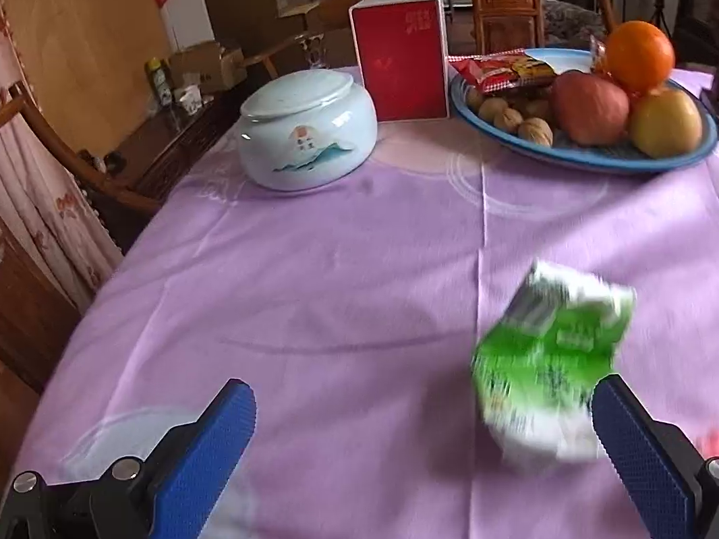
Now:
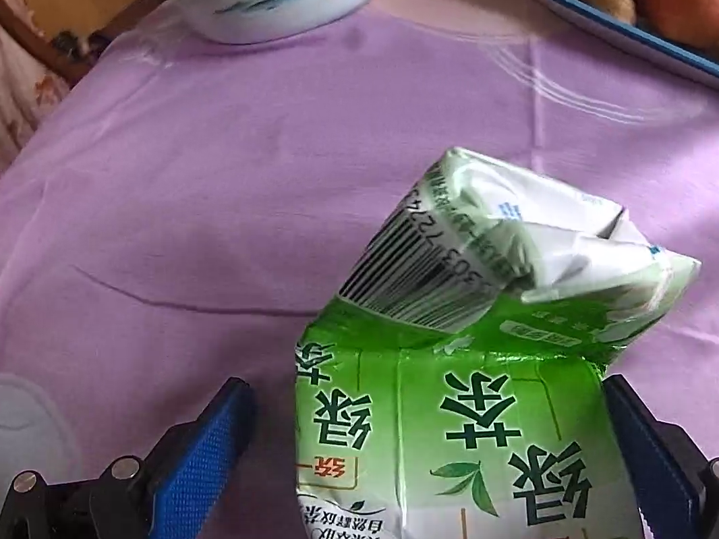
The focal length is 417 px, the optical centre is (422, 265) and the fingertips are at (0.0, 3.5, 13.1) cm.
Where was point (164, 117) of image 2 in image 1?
[252, 241]
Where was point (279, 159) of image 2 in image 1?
[336, 267]
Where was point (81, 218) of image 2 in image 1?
[203, 307]
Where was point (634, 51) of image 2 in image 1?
[552, 163]
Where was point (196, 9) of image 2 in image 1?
[254, 166]
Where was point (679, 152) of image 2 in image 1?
[573, 232]
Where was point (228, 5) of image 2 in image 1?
[281, 166]
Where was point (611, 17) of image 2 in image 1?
[533, 144]
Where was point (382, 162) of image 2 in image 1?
[397, 264]
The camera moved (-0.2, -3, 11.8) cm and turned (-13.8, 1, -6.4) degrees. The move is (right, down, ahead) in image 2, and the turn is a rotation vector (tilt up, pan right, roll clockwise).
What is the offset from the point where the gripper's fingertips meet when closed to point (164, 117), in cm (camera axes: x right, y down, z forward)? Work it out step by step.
Same point in image 1: (252, 241)
Lens distortion: too large to triangulate
Depth by eye ~ 17.5 cm
Right of the camera ~ -13.3 cm
Down from the camera ~ -7.7 cm
From the fingertips = (right, down, depth) - fingertips = (-13.3, -7.7, 17.5) - (0.0, 3.5, 13.1) = (-13.3, -11.2, 4.4) cm
Between the fingers? no
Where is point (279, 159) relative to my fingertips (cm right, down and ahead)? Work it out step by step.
Same point in image 1: (336, 267)
Lens distortion: too large to triangulate
Depth by eye ~ 15.4 cm
Right of the camera ~ -5.6 cm
Down from the camera ~ -4.2 cm
From the fingertips = (right, down, depth) - fingertips = (-5.6, -4.2, 15.4) - (0.0, 3.5, 13.1) = (-5.6, -7.7, 2.3) cm
Between the fingers? no
